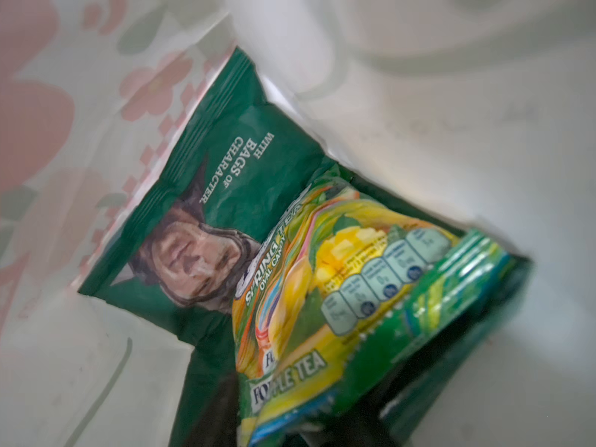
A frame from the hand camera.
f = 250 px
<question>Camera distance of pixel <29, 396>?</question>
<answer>About 0.122 metres.</answer>
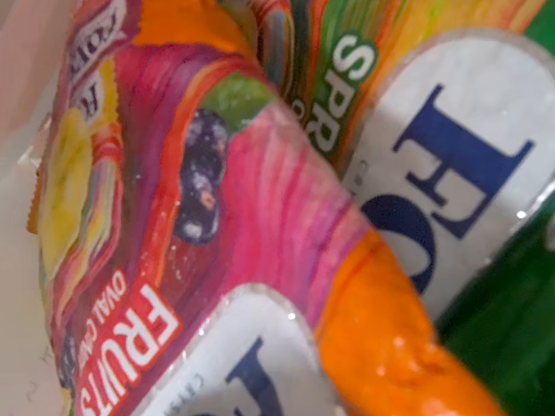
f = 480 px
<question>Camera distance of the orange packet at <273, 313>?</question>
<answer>About 0.081 metres.</answer>
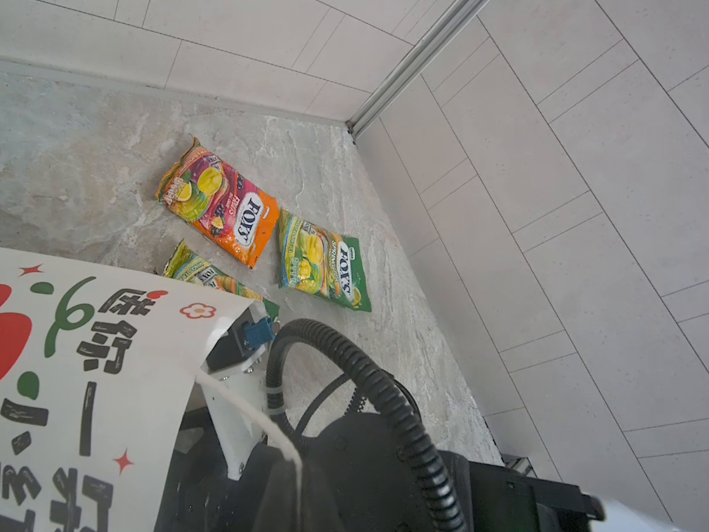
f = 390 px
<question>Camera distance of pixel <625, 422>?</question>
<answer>About 0.715 metres.</answer>
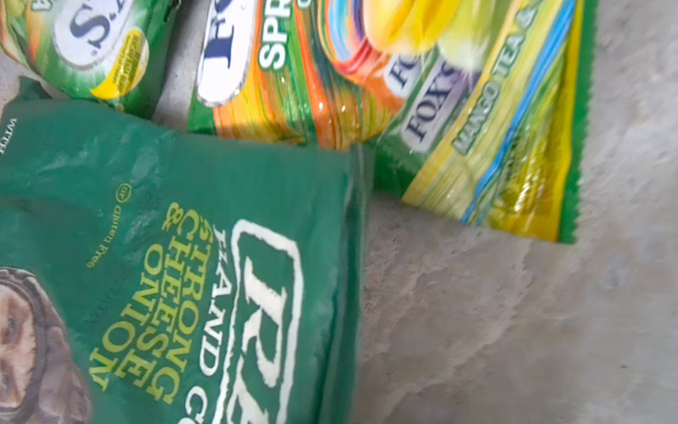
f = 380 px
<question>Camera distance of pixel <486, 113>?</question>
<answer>About 0.117 metres.</answer>
